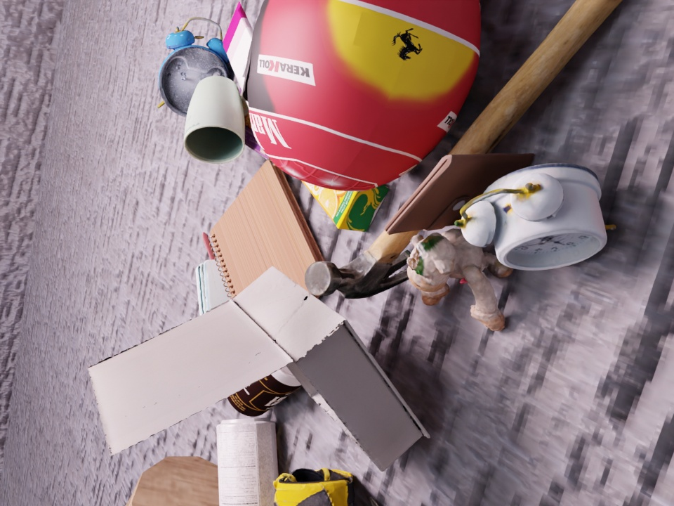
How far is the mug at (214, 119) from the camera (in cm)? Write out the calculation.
Opposite edges: (214, 75), (214, 163)
Physical size ≈ 12.6 cm
Apparent size = 163 − 75 = 88 px
Focal length ≈ 640 px
Distance from the camera = focal length × physical size / apparent size = 640 × 12.6 / 88 = 91.6 cm
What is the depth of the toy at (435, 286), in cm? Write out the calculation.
Opposite edges: (413, 237), (509, 275)
Physical size ≈ 8.8 cm
Apparent size = √((509 − 413)² + (275 − 237)²) = 103 px
Distance from the camera = focal length × physical size / apparent size = 640 × 8.8 / 103 = 54.7 cm
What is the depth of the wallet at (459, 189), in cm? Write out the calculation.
Opposite edges: (386, 231), (533, 155)
Physical size ≈ 13.7 cm
Apparent size = √((533 − 386)² + (231 − 155)²) = 165 px
Distance from the camera = focal length × physical size / apparent size = 640 × 13.7 / 165 = 53.1 cm
